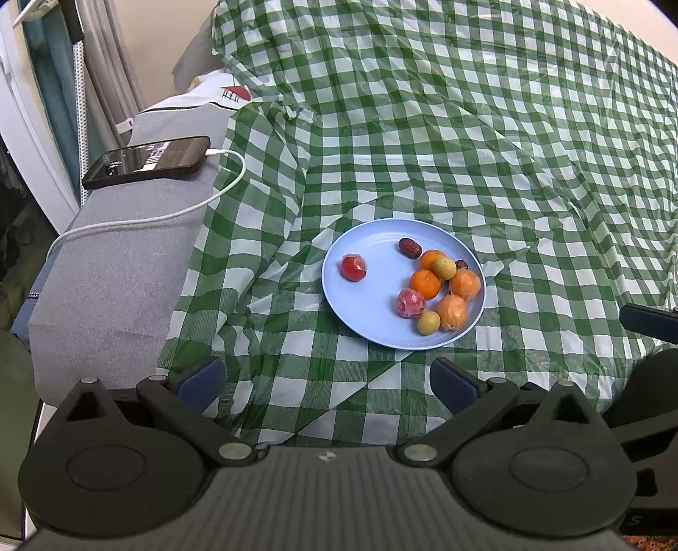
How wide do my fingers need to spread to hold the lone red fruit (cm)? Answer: 3.3cm
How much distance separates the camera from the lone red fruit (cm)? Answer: 37.5cm
